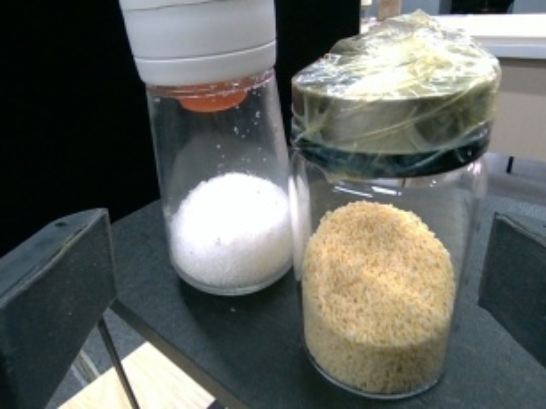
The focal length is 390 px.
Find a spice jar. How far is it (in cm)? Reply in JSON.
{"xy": [393, 98], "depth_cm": 8.8}
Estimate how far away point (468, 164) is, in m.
0.10
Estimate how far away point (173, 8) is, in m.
0.13
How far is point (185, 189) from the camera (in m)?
0.16
